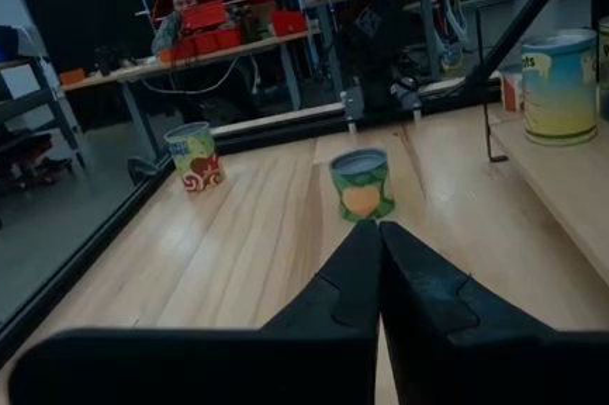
> To tow the blue-labelled can located at [559, 55] over to the green-labelled can located at [359, 168], which way should the robot drag it, left or right?
left
> If a wipe transition reveals the image starting from the left edge, is the gripper revealed after or before the blue-labelled can located at [559, 55]?
before
